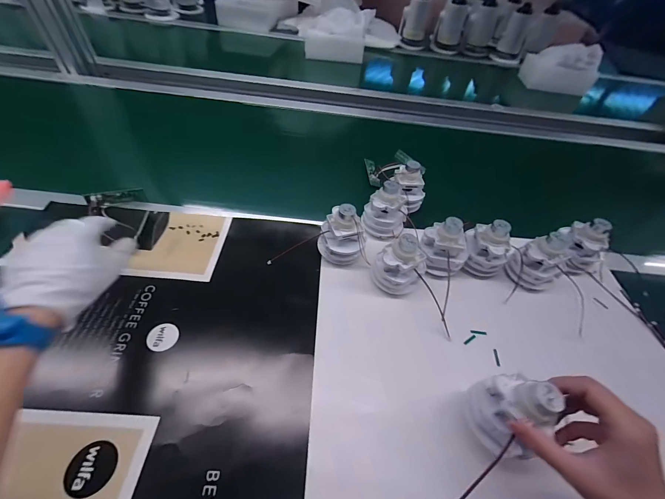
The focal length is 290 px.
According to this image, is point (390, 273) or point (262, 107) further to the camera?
point (262, 107)

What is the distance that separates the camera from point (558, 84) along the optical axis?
1000 mm

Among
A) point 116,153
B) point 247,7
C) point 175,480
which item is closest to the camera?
point 175,480

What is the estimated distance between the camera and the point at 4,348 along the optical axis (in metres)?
0.203

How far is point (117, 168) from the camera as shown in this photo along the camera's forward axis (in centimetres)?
93.1

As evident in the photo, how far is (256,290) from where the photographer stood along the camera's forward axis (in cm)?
40.4

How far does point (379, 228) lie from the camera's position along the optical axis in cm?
46.0

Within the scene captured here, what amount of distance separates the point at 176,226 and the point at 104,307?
5.89 inches

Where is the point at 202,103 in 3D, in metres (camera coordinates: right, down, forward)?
(-0.419, -0.471, 0.937)

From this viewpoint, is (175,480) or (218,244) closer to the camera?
(175,480)

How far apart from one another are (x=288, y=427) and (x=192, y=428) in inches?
3.77

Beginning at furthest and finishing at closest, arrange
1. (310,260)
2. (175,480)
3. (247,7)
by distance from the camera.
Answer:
(247,7) > (310,260) > (175,480)

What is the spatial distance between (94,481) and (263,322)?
0.203 m

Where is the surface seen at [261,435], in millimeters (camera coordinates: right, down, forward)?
(-71, 187, 293)

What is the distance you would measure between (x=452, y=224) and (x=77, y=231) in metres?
0.433

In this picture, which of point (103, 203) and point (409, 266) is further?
point (103, 203)

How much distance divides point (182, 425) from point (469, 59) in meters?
1.558

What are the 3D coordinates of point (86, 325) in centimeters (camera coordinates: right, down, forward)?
(-29.2, 9.0, 34.6)

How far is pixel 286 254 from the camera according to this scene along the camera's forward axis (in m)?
0.436

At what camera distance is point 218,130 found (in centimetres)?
98.8

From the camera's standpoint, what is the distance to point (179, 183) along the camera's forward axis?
1.011m

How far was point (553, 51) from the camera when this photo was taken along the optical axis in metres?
0.947

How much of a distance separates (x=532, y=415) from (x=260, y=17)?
150.1 cm
